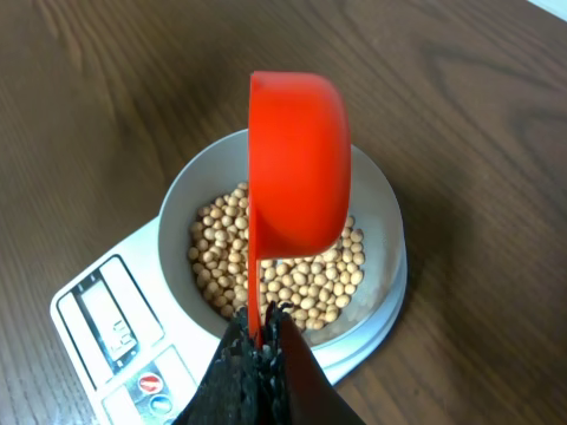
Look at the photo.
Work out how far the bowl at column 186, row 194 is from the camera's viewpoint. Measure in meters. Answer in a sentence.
The range from the camera to the bowl at column 186, row 194 is 0.208 meters.
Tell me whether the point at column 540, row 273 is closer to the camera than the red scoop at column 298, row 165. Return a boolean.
False
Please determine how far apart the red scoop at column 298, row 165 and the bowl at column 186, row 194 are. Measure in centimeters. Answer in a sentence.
The real-world distance between the red scoop at column 298, row 165 and the bowl at column 186, row 194 is approximately 12.0 centimeters.
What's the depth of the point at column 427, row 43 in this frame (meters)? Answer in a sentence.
Relative to the camera, the point at column 427, row 43 sits at a depth of 0.343 meters.
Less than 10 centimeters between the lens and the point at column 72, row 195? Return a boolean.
False
